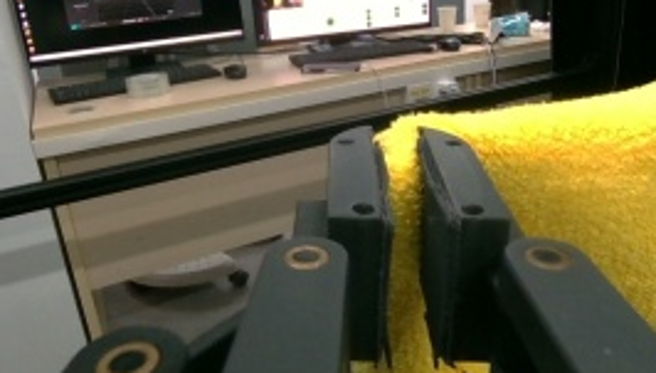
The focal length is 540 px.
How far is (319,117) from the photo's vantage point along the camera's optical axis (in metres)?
1.394

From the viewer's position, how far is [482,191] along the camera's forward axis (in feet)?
0.271

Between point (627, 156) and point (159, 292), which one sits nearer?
point (627, 156)

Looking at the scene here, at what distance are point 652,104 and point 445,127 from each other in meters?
0.053

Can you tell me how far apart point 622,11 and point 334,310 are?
1.500 metres

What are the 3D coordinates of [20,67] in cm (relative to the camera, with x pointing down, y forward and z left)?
(-28.0, 125.6, 72.4)

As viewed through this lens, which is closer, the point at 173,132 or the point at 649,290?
the point at 649,290

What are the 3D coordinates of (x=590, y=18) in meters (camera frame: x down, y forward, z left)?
(-0.434, 1.335, -0.681)

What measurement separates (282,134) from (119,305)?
1.075 metres

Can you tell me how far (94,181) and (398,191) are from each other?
0.902 m

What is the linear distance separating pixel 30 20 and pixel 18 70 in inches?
12.77

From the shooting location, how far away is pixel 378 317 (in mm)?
83

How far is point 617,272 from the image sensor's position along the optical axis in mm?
114

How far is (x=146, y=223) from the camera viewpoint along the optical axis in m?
1.335

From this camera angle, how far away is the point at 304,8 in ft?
5.456

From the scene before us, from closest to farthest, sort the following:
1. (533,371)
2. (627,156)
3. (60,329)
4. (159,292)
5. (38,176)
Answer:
(533,371) < (627,156) < (38,176) < (60,329) < (159,292)

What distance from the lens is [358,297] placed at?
8.2 centimetres

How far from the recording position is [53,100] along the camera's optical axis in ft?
4.304

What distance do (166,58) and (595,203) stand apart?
166.4 centimetres

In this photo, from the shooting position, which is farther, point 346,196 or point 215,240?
point 215,240

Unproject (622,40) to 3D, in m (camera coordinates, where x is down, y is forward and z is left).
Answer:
(-0.372, 1.319, -0.754)

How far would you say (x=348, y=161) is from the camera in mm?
96

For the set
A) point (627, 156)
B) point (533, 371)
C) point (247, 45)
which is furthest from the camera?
point (247, 45)
